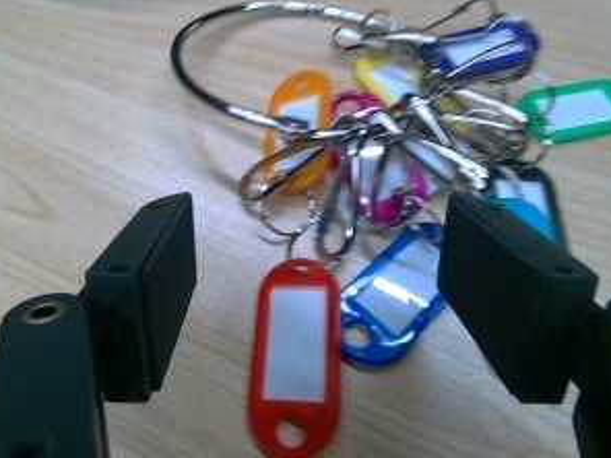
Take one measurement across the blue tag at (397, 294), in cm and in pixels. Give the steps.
True size ~ 2.1 cm
Endpoints: (366, 268), (429, 321)
Size in pixels = sqrt((429 - 366)**2 + (321 - 268)**2) = 82 px
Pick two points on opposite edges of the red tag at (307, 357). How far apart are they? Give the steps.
True size ~ 2.2 cm
Endpoints: (252, 357), (341, 357)
Size in pixels = 341 - 252 = 89 px
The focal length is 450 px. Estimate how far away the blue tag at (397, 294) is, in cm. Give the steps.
Depth = focal length * true size / size in pixels = 450 * 2.1 / 82 = 11.5 cm
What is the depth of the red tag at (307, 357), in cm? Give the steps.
Depth = focal length * true size / size in pixels = 450 * 2.2 / 89 = 11.1 cm
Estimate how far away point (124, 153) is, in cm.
14.5
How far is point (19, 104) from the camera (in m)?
0.15
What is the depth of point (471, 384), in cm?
11.1
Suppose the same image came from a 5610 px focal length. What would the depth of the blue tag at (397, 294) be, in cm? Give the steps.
Depth = focal length * true size / size in pixels = 5610 * 2.1 / 82 = 143.7 cm
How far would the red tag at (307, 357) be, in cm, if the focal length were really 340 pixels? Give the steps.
Depth = focal length * true size / size in pixels = 340 * 2.2 / 89 = 8.4 cm
